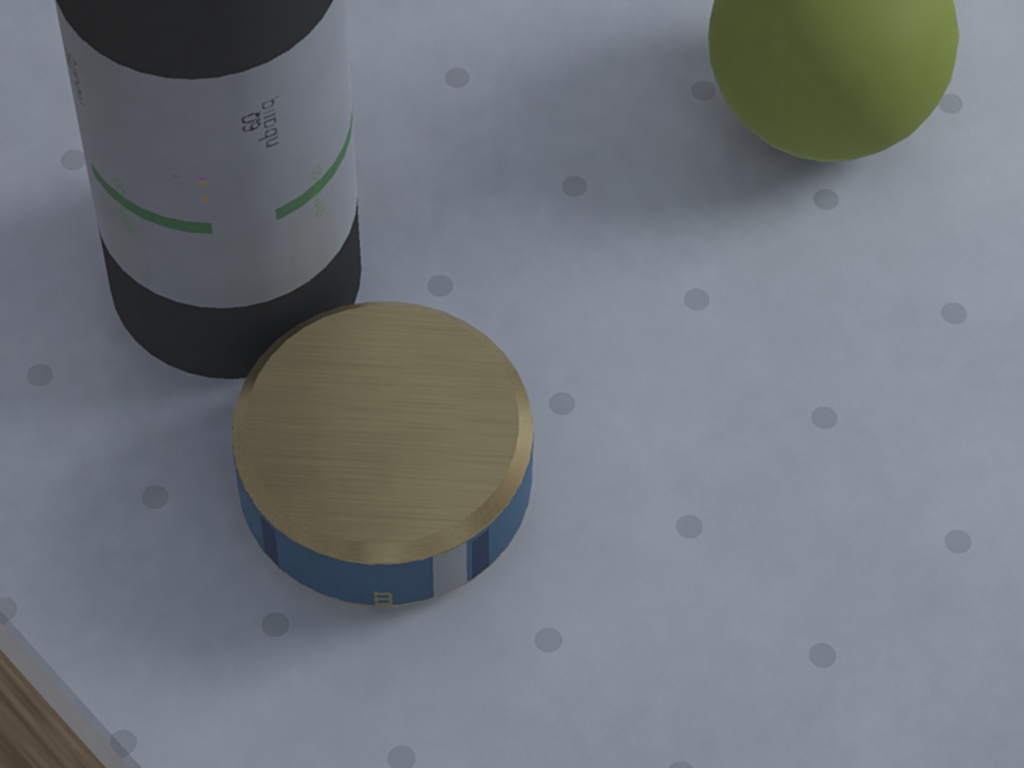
Operator: At what distance from the camera does the can at pixel <383, 453> appear? Measure in metres. Reply in plain English.
Robot: Around 0.872 m.
Operator: Does point <147, 451> lie beyond 1.2 m of the camera? (yes/no)
Robot: No.
Operator: How far is the can at pixel <383, 453> from point <147, 451>? Measure in metres. Reply in plain English.
Robot: 0.081 m
Operator: the depth at point <625, 638>? Measure in metres. Reply in plain English.
Robot: Estimated at 0.882 m.
Operator: I want to know how far point <814, 115> is from the camera. Measure in metres. Reply in plain English.
Robot: Looks like 0.921 m.
Operator: How far from the camera would you say point <319, 238> is? Measure in metres. Reply in plain English.
Robot: The camera is 0.882 m from point <319, 238>.
Operator: Let me know the depth of point <854, 125>. Measure in metres. Reply in plain English.
Robot: Looks like 0.923 m.
Operator: Estimate the distance that separates point <329, 40> and point <746, 668>. Measure in metres. Reply in plain English.
Robot: About 0.213 m apart.
